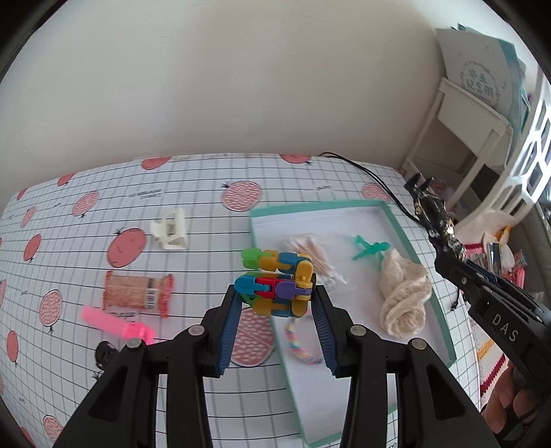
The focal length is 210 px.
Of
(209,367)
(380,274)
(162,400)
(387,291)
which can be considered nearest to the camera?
(209,367)

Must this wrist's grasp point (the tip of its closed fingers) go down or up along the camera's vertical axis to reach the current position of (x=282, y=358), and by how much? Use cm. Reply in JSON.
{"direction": "down", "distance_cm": 8.6}

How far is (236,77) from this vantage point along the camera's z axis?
0.33 metres

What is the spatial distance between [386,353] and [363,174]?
0.43m

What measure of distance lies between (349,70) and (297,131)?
0.20 metres

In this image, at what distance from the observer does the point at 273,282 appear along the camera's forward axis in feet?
0.34

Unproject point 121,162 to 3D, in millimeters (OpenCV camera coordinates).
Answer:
(-408, -199, 430)

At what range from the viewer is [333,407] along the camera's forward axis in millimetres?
172

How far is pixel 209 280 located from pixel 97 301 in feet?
0.56

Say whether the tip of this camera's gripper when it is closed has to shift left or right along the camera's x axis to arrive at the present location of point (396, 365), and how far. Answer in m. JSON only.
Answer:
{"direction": "right", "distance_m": 0.047}

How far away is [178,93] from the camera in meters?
0.34

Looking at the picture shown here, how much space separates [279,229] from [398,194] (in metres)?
0.30

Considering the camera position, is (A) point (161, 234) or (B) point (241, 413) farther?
(A) point (161, 234)

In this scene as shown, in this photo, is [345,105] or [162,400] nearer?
[162,400]

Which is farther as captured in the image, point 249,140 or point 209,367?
point 249,140

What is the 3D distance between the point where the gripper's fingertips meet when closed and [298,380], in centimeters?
13.6

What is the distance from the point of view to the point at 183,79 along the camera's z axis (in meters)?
0.31

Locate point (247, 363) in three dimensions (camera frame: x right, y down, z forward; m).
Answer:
(-0.030, 0.137, 0.199)

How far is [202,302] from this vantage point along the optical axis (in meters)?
0.23

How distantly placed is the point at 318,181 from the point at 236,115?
233 mm

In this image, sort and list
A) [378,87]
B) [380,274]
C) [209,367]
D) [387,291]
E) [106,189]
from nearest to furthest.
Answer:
[209,367] → [387,291] → [380,274] → [106,189] → [378,87]

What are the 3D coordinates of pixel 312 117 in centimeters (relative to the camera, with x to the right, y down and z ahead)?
(8.6, -27.3, 42.6)

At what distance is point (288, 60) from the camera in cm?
31.1

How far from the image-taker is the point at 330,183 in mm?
385

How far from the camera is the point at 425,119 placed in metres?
0.40

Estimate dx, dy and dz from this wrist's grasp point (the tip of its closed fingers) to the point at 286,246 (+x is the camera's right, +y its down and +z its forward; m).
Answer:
(0.015, -0.023, 0.127)
